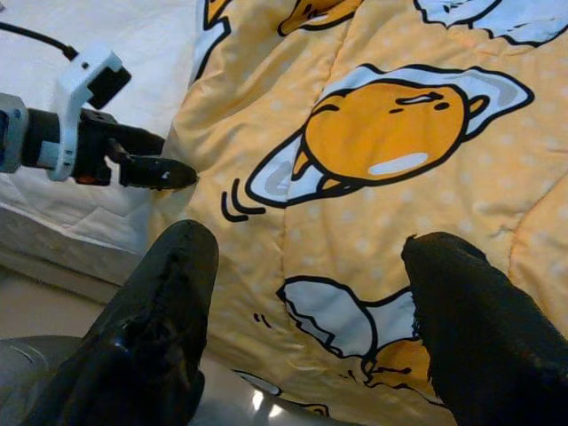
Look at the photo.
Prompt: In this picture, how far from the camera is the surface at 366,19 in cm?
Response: 39.5cm

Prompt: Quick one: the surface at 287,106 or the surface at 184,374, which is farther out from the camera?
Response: the surface at 287,106

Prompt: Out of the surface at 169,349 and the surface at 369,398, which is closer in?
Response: the surface at 169,349

